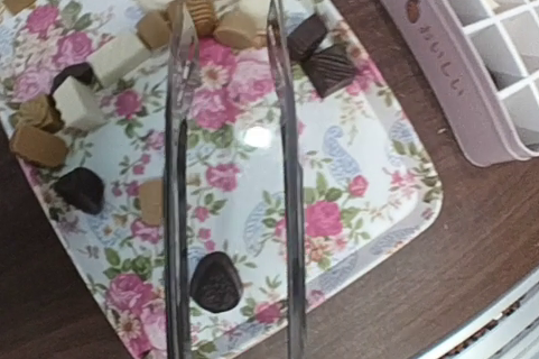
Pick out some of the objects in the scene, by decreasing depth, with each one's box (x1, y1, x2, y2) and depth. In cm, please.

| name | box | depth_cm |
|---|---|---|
| dark chocolate piece | [301, 45, 357, 98] | 20.7 |
| brown caramel chocolate piece | [139, 180, 164, 227] | 20.6 |
| white chocolate piece | [87, 33, 151, 88] | 20.2 |
| dark chocolate piece | [190, 251, 243, 313] | 20.2 |
| dark chocolate piece | [288, 13, 328, 63] | 20.0 |
| dark chocolate piece | [52, 62, 94, 93] | 19.8 |
| brown caramel chocolate piece | [137, 11, 171, 50] | 19.8 |
| dark chocolate piece | [53, 167, 104, 214] | 19.7 |
| brown caramel chocolate piece | [10, 123, 68, 168] | 19.3 |
| white chocolate piece | [53, 76, 105, 131] | 19.1 |

